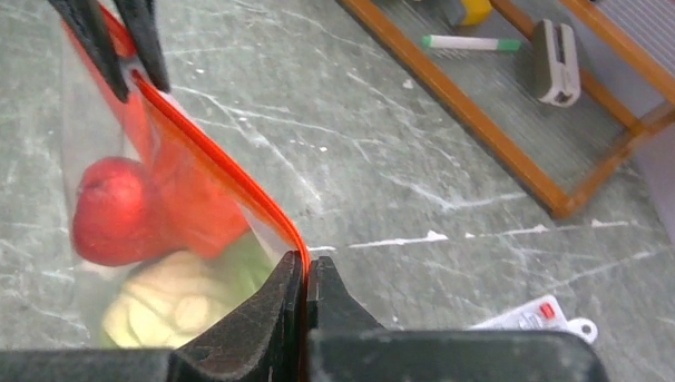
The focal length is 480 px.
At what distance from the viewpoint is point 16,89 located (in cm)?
42.1

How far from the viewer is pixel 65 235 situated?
14.89 inches

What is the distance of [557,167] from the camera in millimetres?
528

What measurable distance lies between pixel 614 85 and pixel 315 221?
1.362ft

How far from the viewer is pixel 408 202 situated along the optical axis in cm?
47.2

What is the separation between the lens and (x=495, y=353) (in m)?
0.033

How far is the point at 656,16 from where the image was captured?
0.442 m

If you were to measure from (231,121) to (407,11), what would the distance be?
0.257m

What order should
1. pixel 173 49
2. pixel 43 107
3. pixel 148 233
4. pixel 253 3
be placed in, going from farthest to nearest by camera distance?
pixel 253 3, pixel 173 49, pixel 43 107, pixel 148 233

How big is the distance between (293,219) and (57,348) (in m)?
0.212

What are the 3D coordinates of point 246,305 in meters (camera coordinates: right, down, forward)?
(-0.019, 0.023, 0.098)

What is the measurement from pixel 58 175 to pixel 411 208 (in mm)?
314

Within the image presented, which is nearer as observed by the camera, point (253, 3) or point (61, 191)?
point (61, 191)

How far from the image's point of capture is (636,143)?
502 millimetres

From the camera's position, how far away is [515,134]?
53.0 cm

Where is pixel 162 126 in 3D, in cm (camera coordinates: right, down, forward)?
(-6.8, -2.5, 18.5)

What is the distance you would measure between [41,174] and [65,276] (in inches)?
3.64

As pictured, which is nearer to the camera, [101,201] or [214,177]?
[214,177]

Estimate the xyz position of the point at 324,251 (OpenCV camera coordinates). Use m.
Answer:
(-0.012, 0.053, 0.428)

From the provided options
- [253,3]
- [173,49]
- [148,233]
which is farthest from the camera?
[253,3]

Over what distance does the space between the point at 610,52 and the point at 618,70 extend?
29mm

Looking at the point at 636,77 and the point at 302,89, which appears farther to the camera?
the point at 636,77

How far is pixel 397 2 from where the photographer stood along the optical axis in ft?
1.878
